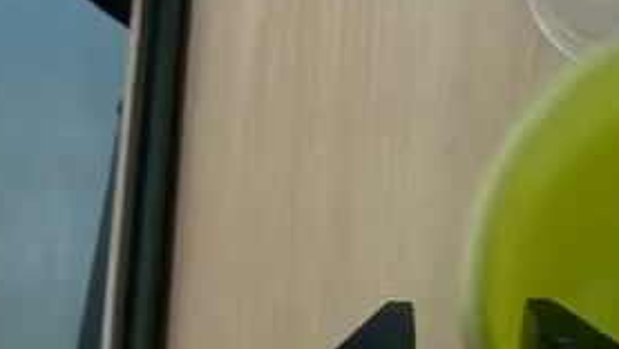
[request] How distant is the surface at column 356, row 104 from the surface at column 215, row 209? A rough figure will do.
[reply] Approx. 18cm
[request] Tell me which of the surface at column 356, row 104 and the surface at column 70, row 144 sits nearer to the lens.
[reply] The surface at column 356, row 104
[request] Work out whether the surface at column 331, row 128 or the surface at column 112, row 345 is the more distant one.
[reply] The surface at column 112, row 345
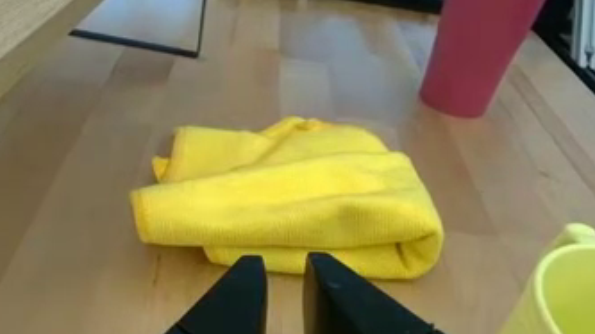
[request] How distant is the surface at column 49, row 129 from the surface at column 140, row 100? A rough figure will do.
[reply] Approx. 8cm
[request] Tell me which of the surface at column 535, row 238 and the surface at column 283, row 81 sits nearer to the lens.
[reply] The surface at column 535, row 238
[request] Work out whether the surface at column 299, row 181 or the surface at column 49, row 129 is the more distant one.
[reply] The surface at column 49, row 129
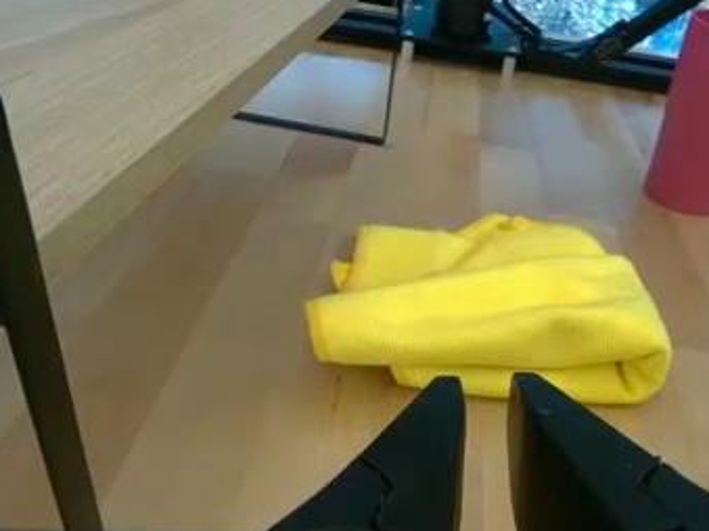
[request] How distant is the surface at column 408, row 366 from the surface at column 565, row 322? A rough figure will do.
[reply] Approx. 8cm
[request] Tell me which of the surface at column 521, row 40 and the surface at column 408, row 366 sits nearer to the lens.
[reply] The surface at column 408, row 366
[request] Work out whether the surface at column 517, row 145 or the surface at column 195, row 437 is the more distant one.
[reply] The surface at column 517, row 145
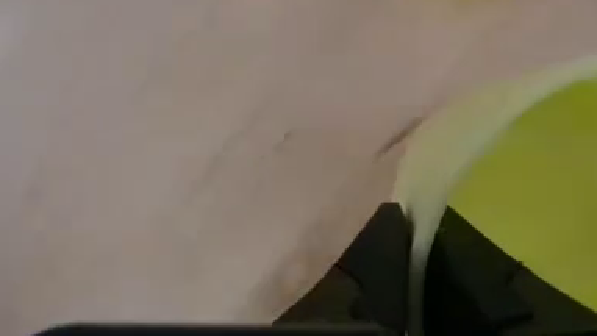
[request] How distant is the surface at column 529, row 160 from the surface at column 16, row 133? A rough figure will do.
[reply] Approx. 20cm
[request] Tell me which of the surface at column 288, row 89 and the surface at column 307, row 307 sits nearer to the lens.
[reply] The surface at column 307, row 307
